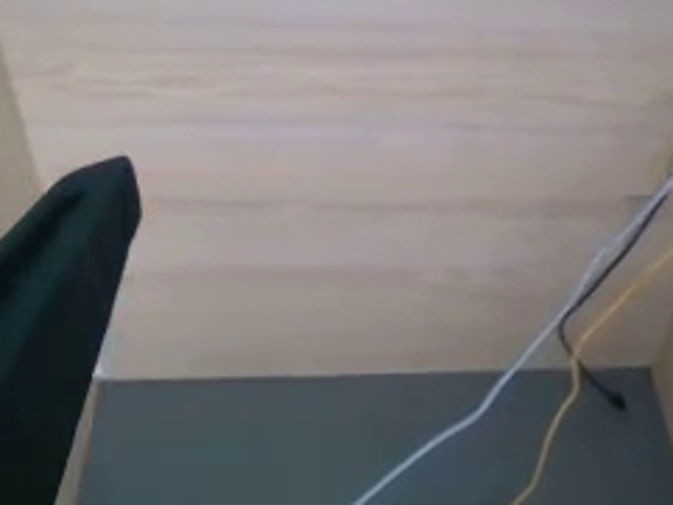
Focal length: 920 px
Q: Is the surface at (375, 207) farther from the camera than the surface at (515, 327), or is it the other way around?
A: the surface at (515, 327)
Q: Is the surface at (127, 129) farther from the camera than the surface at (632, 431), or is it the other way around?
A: the surface at (632, 431)
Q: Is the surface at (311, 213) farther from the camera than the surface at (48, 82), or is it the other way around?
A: the surface at (311, 213)
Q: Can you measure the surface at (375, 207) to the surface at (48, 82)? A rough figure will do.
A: 0.34m
